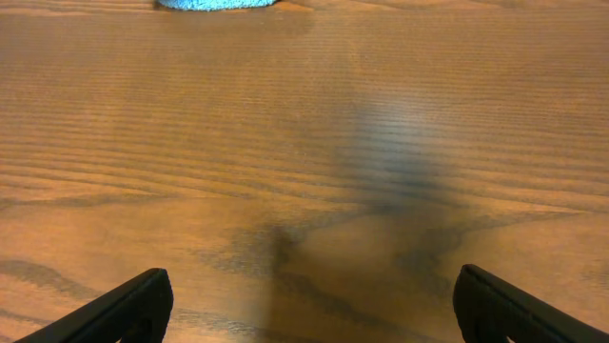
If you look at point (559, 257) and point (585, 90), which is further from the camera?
point (585, 90)

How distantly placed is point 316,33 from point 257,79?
0.067 metres

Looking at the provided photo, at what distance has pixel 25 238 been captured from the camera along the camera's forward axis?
204 mm

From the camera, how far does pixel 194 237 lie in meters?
0.195

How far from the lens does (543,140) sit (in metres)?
0.204

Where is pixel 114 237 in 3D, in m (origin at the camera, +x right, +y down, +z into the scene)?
(-0.126, 0.043, 0.199)

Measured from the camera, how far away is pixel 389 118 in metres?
0.221

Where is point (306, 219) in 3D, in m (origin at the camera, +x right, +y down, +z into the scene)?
(-0.001, 0.030, 0.194)

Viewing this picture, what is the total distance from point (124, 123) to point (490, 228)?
0.878 ft

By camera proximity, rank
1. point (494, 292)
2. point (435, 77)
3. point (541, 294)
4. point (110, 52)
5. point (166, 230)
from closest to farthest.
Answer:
point (494, 292), point (541, 294), point (166, 230), point (435, 77), point (110, 52)

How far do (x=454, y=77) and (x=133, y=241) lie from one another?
25.3 cm

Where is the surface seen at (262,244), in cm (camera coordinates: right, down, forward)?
(-2.8, 4.4, 18.9)

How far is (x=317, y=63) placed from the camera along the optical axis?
9.81 inches

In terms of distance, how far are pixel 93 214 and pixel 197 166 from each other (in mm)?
76

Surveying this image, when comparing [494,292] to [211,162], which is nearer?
[494,292]

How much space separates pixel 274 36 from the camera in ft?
0.876

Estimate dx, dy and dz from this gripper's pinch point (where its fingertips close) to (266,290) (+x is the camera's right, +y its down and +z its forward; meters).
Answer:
(-0.023, 0.034, 0.083)

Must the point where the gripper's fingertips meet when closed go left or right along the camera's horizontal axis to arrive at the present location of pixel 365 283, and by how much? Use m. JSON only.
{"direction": "right", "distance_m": 0.034}

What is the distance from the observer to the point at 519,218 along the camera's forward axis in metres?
0.183

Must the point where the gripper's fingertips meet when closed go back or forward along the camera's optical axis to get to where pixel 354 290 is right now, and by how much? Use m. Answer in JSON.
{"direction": "forward", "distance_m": 0.079}

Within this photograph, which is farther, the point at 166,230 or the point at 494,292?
the point at 166,230

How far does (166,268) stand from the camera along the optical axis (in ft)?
0.617

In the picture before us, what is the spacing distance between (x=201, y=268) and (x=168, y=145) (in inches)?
3.76

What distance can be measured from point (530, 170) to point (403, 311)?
0.399 ft

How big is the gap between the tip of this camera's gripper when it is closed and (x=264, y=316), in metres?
0.093

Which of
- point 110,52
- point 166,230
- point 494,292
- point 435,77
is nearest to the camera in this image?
point 494,292

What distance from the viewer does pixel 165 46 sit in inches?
10.77
